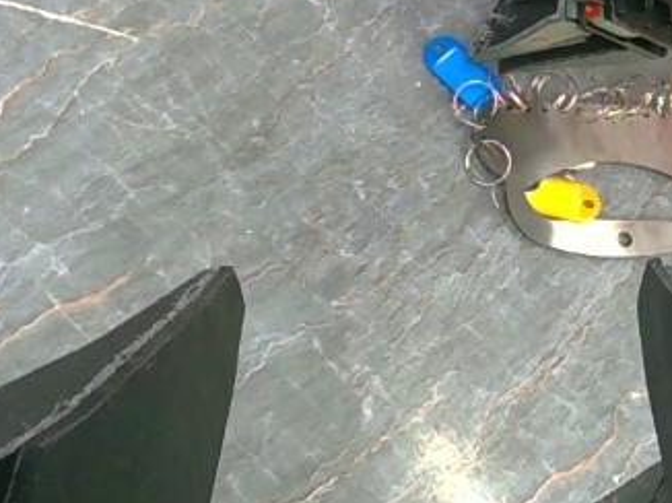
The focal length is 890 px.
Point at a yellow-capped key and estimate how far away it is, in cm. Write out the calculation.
Location: (567, 200)
Opposite edges: (528, 199), (600, 199)
Size in pixels = 600 - 528 = 72 px
True size ~ 3.8 cm
Depth = focal length * true size / size in pixels = 890 * 3.8 / 72 = 47.0 cm
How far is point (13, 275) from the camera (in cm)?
37.3
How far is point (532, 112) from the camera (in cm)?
46.6
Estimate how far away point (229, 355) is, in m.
0.140
